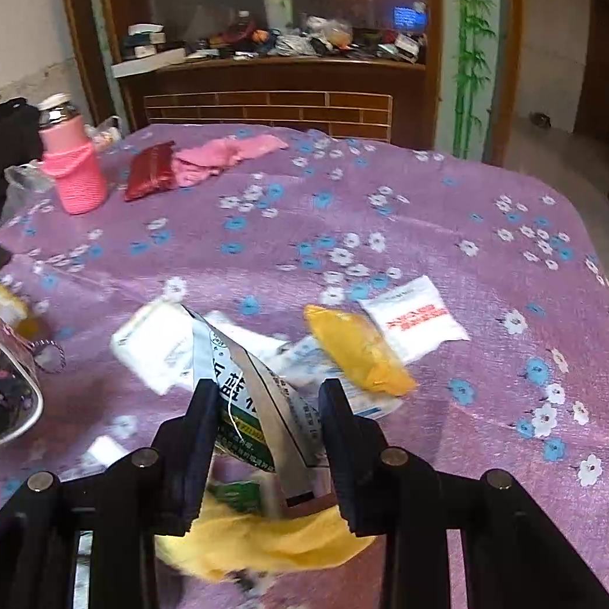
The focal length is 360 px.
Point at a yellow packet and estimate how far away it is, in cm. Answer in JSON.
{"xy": [349, 338], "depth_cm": 23.7}
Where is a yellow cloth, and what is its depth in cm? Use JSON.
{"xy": [223, 542], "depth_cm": 14.3}
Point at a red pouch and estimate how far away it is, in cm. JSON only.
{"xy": [149, 172], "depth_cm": 50.8}
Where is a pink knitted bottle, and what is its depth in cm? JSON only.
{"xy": [68, 159], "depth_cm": 42.4}
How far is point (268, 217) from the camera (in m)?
0.426
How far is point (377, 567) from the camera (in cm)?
16.1
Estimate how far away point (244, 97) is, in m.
1.091
